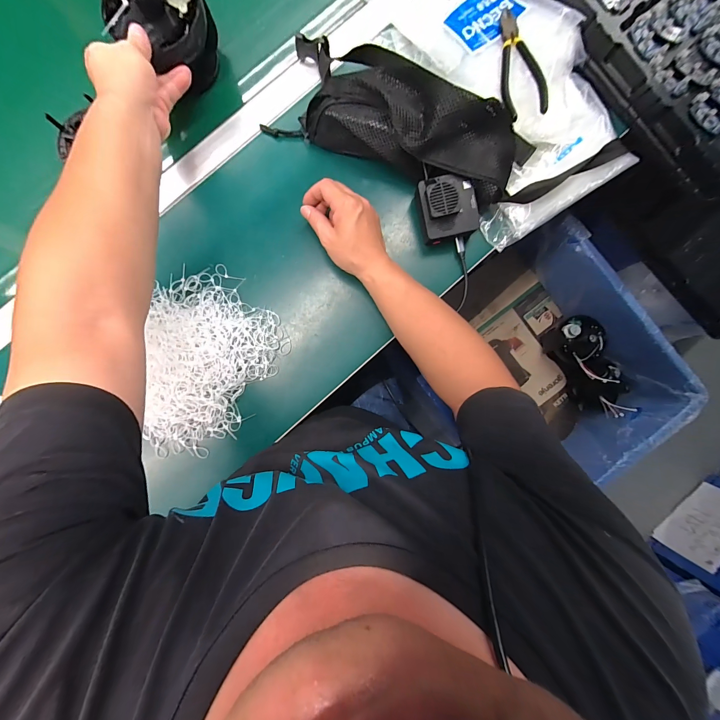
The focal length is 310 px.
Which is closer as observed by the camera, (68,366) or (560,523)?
(560,523)

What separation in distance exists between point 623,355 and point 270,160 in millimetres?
822

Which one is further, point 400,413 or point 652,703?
point 400,413

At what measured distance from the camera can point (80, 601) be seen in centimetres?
15.5

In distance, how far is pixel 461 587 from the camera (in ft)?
0.58

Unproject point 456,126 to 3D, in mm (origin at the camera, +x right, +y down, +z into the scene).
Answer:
(122, -296, 389)

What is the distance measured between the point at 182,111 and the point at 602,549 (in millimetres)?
680

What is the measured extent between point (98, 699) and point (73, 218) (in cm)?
33.3

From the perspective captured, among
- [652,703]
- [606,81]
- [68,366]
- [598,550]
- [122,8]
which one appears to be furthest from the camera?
[606,81]

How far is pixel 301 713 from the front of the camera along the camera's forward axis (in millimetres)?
62

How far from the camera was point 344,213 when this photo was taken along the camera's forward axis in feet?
1.21

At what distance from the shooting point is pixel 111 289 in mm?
276

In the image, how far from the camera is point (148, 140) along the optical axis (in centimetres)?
33.2

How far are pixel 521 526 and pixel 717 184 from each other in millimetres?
586

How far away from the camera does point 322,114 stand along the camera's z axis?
402 millimetres

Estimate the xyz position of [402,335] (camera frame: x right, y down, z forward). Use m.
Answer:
(0.057, -0.032, 0.415)

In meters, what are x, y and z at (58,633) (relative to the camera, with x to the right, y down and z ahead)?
(-0.141, 0.128, 0.144)

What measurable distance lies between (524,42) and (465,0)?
98mm

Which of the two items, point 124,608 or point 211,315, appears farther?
point 211,315

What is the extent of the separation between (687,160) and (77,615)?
79.6 centimetres

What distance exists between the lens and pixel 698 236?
0.62m

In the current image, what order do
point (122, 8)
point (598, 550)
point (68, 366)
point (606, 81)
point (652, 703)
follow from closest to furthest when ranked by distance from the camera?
point (652, 703), point (598, 550), point (68, 366), point (122, 8), point (606, 81)

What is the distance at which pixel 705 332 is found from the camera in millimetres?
617
